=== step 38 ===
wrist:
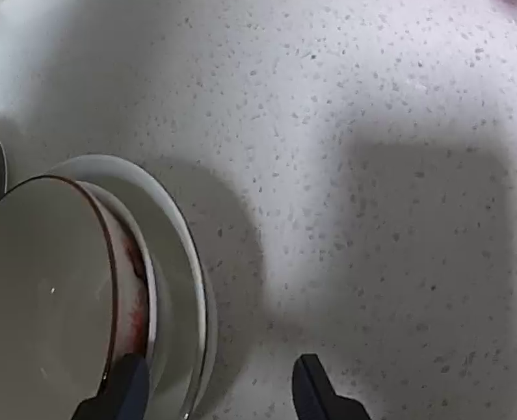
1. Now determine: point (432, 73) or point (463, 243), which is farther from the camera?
point (432, 73)
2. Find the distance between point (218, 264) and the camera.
0.196 metres
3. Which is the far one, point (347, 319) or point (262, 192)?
point (262, 192)
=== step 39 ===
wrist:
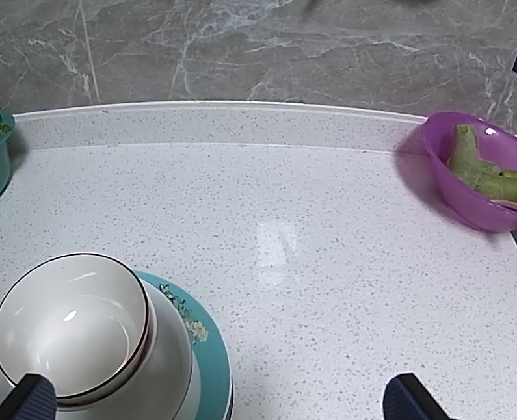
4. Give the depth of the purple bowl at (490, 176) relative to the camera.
0.473 metres
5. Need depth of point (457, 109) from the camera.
0.534 metres
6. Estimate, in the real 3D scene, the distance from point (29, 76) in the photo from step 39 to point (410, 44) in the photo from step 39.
0.511 metres
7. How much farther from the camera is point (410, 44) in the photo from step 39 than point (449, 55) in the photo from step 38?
0.282 metres
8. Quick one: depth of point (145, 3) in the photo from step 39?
0.420 metres
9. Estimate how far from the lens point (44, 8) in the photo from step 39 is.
0.403 metres
